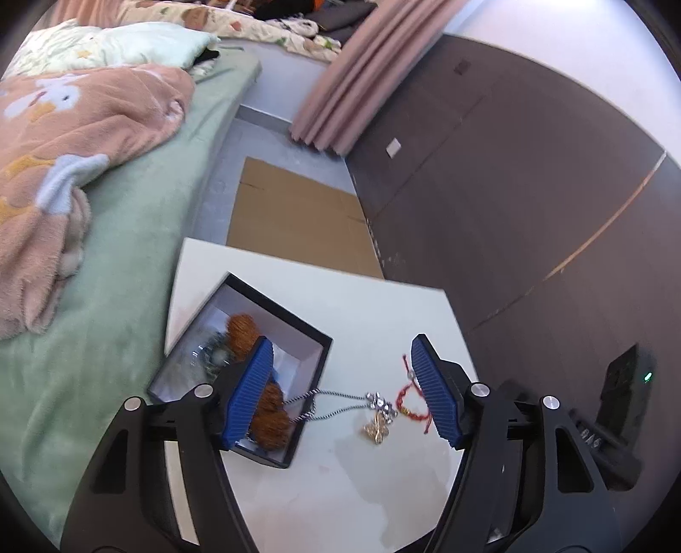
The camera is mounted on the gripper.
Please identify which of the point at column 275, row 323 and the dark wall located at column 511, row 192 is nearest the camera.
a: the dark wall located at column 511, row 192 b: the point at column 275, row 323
b
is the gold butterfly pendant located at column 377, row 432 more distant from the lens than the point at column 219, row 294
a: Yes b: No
a
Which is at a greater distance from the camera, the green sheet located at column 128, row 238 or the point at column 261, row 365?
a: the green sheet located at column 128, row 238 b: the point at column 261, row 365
a
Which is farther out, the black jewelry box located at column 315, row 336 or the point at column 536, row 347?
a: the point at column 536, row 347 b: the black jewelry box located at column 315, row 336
a
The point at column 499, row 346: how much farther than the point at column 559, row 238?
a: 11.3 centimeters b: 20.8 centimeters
a
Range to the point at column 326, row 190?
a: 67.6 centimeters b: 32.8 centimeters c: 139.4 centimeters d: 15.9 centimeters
c
